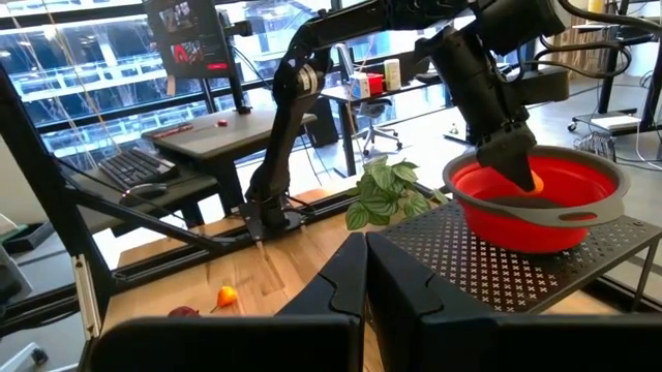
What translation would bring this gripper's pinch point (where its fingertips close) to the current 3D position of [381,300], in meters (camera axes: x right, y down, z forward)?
(0.000, 0.010, -0.027)

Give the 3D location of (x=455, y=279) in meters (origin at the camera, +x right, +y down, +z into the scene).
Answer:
(0.135, 0.106, 0.381)

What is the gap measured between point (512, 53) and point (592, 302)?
0.384 metres

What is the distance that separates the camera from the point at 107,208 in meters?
0.621

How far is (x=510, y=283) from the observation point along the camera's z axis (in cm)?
36.2

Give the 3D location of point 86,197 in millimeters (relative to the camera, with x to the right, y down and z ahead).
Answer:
(-457, 21, 602)

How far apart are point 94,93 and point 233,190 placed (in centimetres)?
306.5

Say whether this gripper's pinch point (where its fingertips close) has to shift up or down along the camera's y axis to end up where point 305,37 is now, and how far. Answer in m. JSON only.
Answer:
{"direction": "up", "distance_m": 0.238}

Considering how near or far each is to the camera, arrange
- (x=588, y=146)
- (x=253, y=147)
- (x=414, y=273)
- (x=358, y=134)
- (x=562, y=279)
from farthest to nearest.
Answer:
(x=358, y=134) > (x=588, y=146) > (x=253, y=147) > (x=562, y=279) > (x=414, y=273)

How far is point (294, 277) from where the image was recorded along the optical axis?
645mm

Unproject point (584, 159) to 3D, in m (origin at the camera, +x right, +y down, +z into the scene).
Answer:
(0.323, -0.035, 0.433)

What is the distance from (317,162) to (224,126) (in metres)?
2.315

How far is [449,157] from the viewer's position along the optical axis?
3.359 meters

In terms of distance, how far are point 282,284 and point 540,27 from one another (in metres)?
0.547

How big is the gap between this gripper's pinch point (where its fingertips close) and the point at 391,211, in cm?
58.7

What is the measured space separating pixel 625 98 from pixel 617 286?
174.68 inches

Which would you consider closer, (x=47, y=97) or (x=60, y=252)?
(x=60, y=252)

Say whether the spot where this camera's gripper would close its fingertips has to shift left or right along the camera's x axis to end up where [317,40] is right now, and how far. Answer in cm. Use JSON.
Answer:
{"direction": "left", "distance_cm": 4.0}

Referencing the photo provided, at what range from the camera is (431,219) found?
0.502 m

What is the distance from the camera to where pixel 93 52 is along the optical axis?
3126mm

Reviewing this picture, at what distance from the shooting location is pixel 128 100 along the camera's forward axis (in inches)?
131.05

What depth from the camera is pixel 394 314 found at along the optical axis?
71 mm

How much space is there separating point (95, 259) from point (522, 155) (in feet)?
2.452

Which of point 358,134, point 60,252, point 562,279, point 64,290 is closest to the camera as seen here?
point 562,279

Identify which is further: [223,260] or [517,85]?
[223,260]

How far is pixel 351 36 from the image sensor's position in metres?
0.453

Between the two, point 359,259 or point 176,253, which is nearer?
point 359,259
